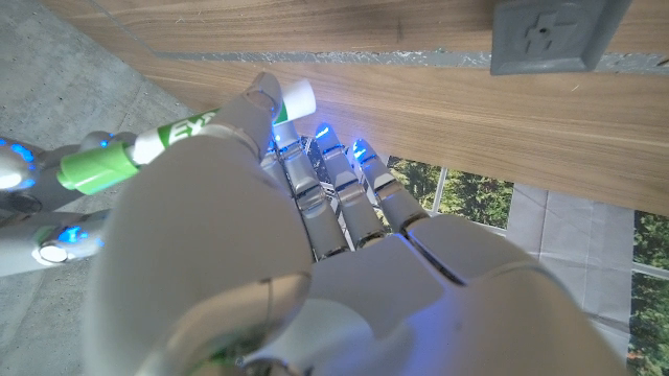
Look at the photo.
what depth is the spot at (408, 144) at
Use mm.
It's 431mm away.
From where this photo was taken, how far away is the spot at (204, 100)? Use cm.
Roughly 66.7cm from the viewpoint.
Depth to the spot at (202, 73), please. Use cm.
50.3cm or so.
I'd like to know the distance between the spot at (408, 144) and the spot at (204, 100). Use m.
Straight line: 0.577m.
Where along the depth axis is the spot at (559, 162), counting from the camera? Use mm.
The camera is 313mm from the spot at (559, 162).
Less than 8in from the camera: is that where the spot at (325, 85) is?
No
